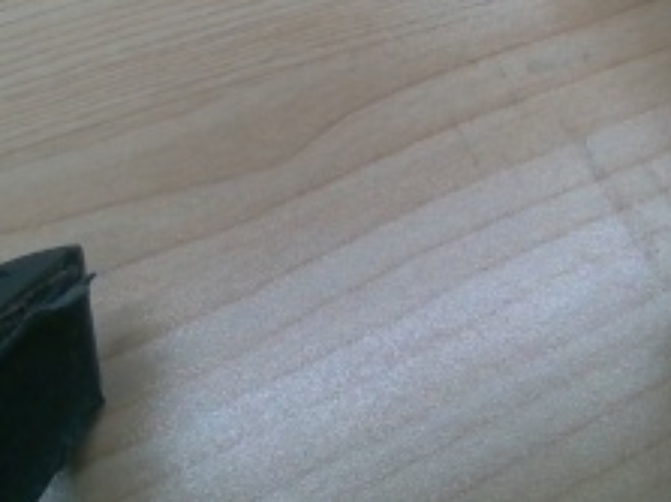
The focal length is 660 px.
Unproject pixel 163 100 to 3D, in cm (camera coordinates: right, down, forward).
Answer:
(-3.2, -2.8, 12.0)

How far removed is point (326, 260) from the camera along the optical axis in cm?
10.6

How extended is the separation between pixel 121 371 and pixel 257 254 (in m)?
0.028

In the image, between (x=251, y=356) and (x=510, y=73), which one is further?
(x=510, y=73)

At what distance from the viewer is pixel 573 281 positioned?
104 millimetres

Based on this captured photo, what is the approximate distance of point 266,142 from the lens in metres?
0.116

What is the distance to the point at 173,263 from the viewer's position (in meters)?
0.107

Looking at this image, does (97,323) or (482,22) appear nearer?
(97,323)

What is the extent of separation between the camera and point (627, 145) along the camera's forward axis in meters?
0.114

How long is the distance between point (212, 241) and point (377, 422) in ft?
0.130

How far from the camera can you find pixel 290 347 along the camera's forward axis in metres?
0.101

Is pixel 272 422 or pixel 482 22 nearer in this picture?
pixel 272 422

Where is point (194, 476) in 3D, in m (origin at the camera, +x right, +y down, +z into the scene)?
(-0.020, 0.032, 0.094)

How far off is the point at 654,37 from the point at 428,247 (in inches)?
2.53

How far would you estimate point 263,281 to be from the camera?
0.105 metres

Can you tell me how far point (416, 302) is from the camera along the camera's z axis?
0.103 meters

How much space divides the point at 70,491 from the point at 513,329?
69 mm

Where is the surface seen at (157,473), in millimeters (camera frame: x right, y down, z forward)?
(-25, 32, 94)

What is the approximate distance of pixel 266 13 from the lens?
0.128m

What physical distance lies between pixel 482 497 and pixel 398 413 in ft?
0.053

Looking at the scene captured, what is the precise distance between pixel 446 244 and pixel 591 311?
2.5 cm
